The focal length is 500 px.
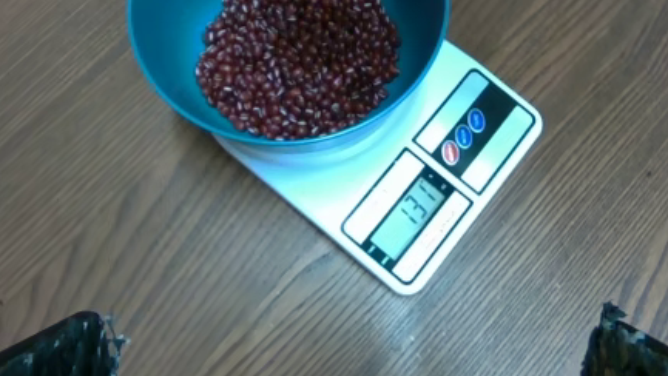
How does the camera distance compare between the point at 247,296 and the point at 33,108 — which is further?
the point at 33,108

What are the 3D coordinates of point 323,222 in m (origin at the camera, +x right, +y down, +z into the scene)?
(-0.006, 0.021, 0.308)

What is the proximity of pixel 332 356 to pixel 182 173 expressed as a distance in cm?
15.5

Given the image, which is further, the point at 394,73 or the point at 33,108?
the point at 33,108

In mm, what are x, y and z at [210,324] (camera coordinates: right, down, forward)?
(-76, 84, 317)

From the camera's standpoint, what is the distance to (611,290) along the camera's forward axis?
0.310 metres

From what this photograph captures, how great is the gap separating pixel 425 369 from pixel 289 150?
0.158 m

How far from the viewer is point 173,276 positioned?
32.5cm

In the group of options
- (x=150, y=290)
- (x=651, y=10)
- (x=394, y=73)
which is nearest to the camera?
(x=394, y=73)

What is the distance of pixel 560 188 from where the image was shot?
32.7cm

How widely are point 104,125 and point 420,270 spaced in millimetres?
238

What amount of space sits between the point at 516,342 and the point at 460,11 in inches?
9.22

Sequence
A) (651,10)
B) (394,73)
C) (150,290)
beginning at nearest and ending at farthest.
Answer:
(394,73)
(150,290)
(651,10)

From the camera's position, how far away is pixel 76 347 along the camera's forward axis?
0.291ft

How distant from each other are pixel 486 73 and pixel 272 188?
163mm

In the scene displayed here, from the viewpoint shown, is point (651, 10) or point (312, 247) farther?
point (651, 10)

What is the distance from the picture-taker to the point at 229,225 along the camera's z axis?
332 mm

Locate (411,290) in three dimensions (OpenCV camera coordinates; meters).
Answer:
(0.046, 0.061, 0.301)

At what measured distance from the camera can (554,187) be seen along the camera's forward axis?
32.7 cm

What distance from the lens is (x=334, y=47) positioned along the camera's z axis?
300mm

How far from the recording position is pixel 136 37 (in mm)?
253

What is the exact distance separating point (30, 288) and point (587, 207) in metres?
0.364

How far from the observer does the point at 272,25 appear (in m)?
0.306
